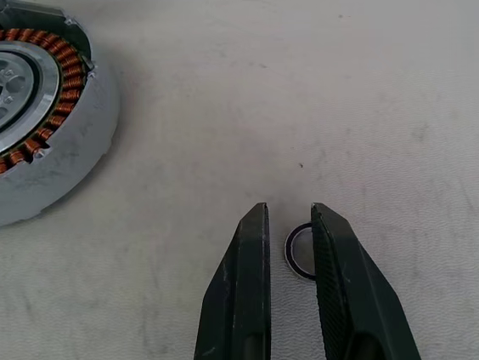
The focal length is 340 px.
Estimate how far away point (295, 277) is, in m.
0.104
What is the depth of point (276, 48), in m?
0.158
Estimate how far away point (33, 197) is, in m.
0.109
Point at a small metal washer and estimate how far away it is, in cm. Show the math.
Location: (301, 252)
Endpoints: (297, 226), (300, 275)
Apparent size = sqrt((300 - 297)^2 + (275 - 226)^2) = 49 px
True size: about 1.6 cm
Distance = focal length * true size / apparent size = 340 * 1.6 / 49 = 11.1 cm
